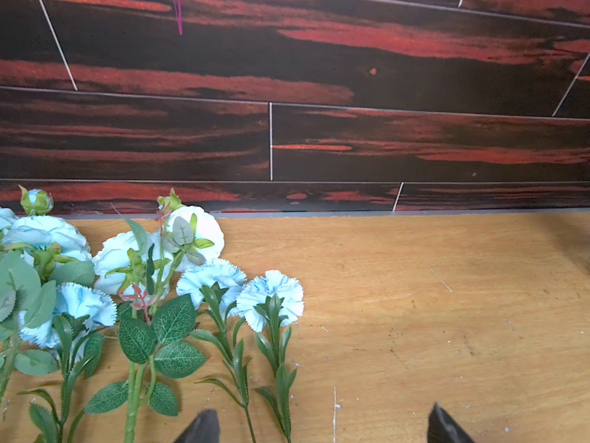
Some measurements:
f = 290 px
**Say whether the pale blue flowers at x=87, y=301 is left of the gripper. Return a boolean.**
true

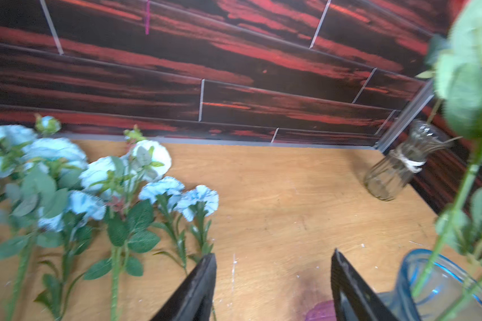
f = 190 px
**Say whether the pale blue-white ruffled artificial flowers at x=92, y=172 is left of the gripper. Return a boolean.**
true

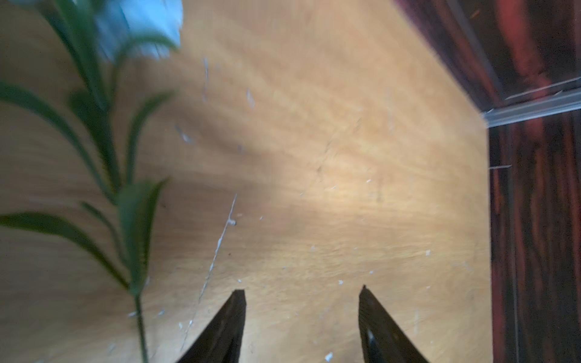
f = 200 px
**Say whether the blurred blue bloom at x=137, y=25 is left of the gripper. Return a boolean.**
true

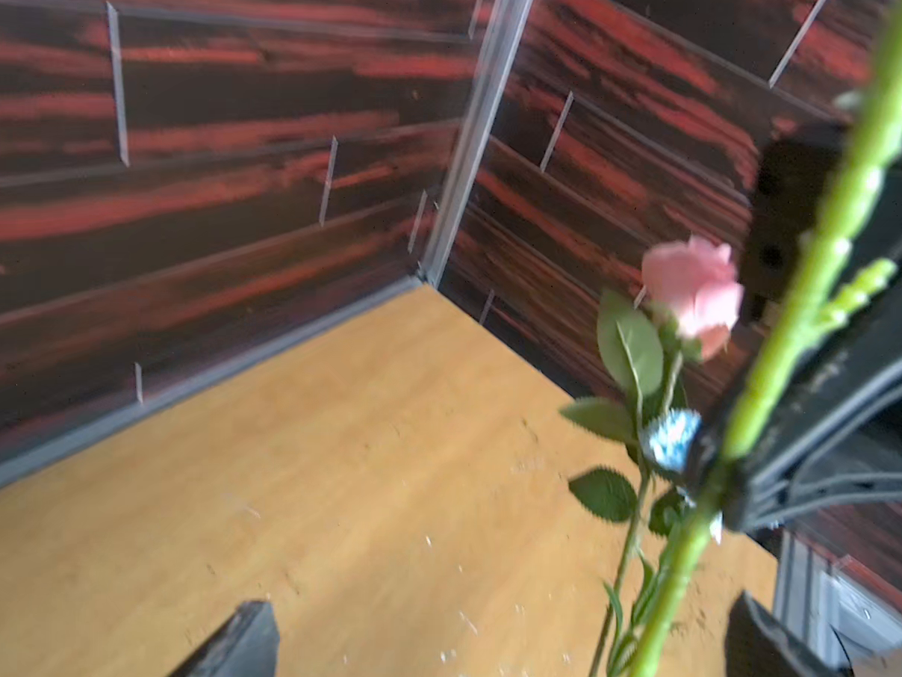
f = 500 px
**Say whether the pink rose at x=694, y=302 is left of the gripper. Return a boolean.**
false

